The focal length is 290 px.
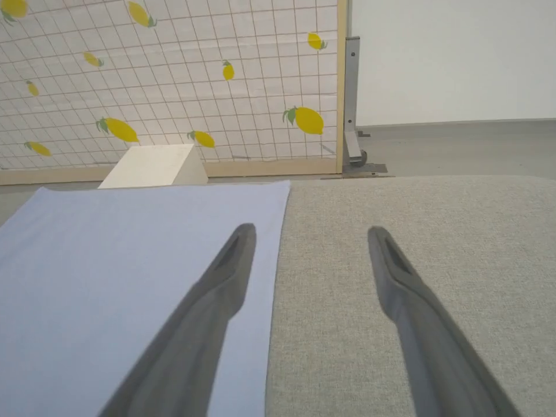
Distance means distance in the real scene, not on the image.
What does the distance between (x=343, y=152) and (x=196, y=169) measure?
1.523 ft

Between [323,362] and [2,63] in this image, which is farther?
[2,63]

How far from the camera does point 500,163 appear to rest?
2.716ft

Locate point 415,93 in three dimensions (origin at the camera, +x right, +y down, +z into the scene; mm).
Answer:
(432, -361, 853)

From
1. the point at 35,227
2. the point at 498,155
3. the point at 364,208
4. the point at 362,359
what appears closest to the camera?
the point at 362,359

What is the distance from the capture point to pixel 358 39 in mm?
760

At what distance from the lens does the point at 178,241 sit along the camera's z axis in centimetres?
33.8

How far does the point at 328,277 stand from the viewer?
10.84 inches

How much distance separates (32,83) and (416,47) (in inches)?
42.05

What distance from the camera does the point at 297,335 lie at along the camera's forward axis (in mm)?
241

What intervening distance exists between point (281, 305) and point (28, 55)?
3.085ft

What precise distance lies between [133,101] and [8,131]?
480 millimetres

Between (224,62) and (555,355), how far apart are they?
77.5 centimetres

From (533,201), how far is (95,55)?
0.946m

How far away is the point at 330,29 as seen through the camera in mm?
616

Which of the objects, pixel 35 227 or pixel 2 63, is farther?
pixel 2 63

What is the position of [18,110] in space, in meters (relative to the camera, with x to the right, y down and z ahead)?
(-0.770, -0.290, 0.879)

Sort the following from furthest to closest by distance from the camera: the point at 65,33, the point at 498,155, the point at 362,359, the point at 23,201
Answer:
the point at 498,155
the point at 65,33
the point at 23,201
the point at 362,359

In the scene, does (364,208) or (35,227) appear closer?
(364,208)

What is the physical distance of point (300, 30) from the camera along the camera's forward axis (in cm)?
62.7

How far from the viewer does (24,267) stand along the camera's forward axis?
34.5cm

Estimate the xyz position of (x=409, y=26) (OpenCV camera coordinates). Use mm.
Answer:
(356, -493, 730)

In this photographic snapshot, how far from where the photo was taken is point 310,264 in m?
0.289
